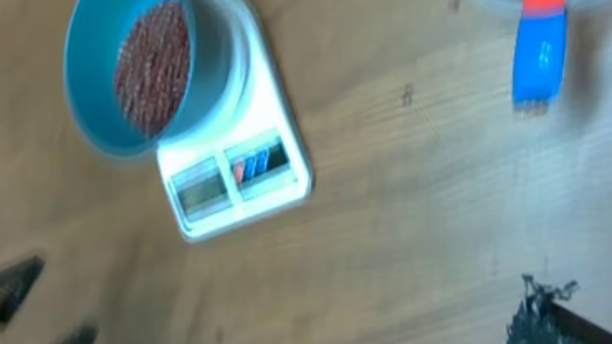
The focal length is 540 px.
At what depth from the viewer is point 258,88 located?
452 millimetres

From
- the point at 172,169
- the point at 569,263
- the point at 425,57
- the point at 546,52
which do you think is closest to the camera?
the point at 546,52

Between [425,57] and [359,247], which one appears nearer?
[425,57]

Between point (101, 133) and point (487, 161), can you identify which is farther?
point (101, 133)

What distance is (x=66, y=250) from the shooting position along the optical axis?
2.132 feet

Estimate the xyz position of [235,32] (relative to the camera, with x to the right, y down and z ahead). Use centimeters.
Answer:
(-6.0, -11.9, 44.5)

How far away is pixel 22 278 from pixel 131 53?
225 millimetres

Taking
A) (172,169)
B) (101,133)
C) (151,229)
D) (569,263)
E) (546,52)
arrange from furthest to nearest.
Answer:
(151,229)
(172,169)
(101,133)
(569,263)
(546,52)

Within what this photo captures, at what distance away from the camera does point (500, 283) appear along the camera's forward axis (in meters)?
0.384

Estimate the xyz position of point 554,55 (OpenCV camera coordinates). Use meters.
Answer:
(0.123, -0.058, 0.274)

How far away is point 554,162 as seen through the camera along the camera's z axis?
1.184 feet

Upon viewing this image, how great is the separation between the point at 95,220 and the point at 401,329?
37.7cm

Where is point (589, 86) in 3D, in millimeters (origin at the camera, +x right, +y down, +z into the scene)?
(175, -54, 347)

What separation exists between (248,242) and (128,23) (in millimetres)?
235

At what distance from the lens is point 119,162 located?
0.589m

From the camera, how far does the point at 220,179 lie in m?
0.485

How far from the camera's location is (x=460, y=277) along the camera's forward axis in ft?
1.304

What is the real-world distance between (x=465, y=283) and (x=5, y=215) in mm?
628

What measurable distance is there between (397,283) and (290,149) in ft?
0.435

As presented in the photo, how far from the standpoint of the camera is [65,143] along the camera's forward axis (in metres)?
0.644

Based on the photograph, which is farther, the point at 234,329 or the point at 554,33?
the point at 234,329

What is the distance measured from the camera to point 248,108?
45.8 centimetres

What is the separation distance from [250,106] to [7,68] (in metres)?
0.460
